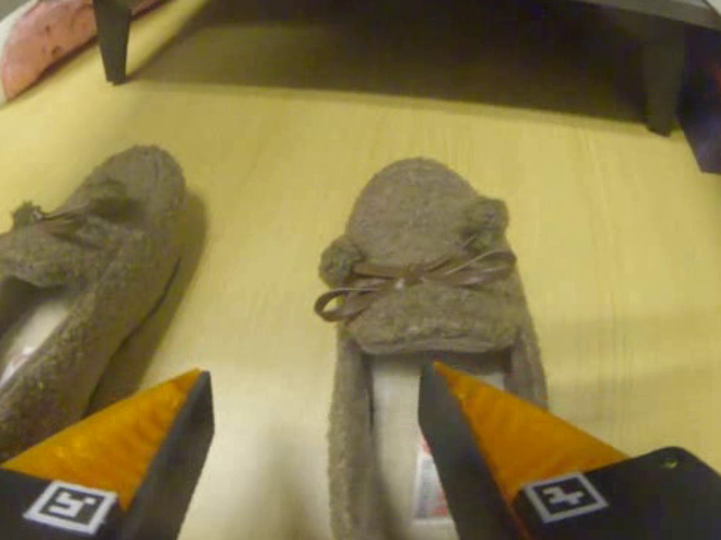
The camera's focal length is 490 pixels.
In the actual world, the point at [259, 129] is how far from the point at [86, 336]? 21.3 cm
Now determine: the point at [370, 77] or the point at [515, 170], which is farther from the camera? the point at [370, 77]
Point to the yellow wood floor, then give the depth in centimeters. [616, 234], 27.2 cm
